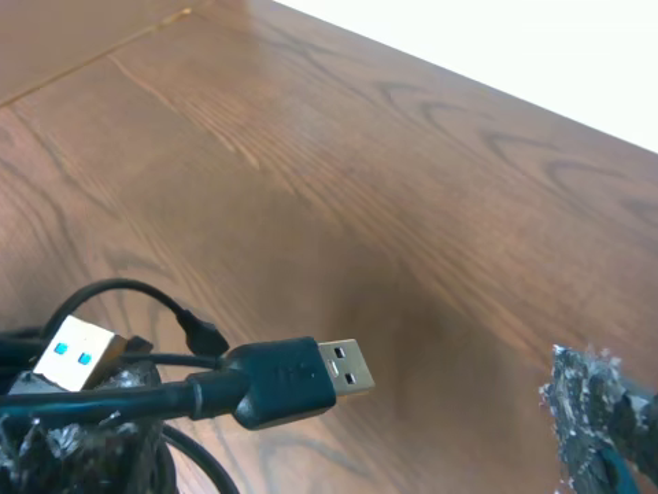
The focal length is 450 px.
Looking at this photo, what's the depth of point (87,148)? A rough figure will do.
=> It's about 71 centimetres away.
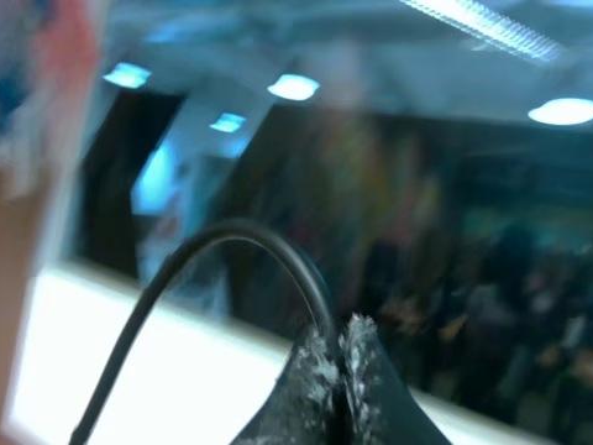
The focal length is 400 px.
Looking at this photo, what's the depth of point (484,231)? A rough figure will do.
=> It's about 60 centimetres away.
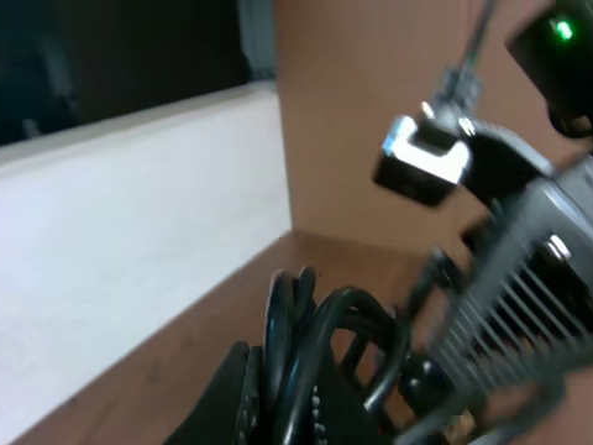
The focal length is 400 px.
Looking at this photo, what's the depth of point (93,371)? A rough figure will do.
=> It's about 64 centimetres away.
